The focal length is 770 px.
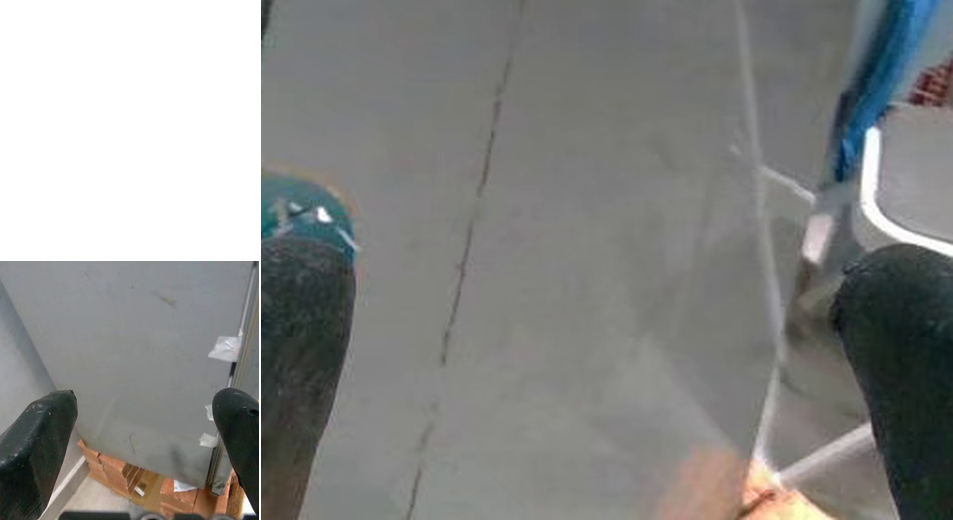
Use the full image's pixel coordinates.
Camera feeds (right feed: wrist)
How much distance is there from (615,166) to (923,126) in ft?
2.799

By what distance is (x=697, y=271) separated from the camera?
1.419 ft

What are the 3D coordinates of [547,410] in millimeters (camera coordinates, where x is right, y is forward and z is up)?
(-29, 353, -70)

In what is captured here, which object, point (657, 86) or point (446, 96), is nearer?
point (446, 96)

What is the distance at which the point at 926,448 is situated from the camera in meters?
0.086

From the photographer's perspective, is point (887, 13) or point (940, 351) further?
point (887, 13)

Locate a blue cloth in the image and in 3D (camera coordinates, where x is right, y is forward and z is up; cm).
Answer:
(904, 10), at (35.1, 92.6, 29.6)

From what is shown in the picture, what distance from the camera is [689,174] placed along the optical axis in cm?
37.5

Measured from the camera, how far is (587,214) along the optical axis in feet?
1.021

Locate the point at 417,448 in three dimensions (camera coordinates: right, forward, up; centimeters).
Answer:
(-7.2, 28.3, -7.1)

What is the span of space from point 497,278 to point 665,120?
10.7 centimetres

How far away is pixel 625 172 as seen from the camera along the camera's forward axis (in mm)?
323

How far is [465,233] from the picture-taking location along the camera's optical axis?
0.255 m

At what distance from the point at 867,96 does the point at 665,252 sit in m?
0.706

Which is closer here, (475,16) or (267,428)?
(267,428)

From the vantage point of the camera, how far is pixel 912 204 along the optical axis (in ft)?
2.956

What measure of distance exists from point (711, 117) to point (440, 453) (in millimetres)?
198

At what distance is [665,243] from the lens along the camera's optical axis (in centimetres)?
38.4
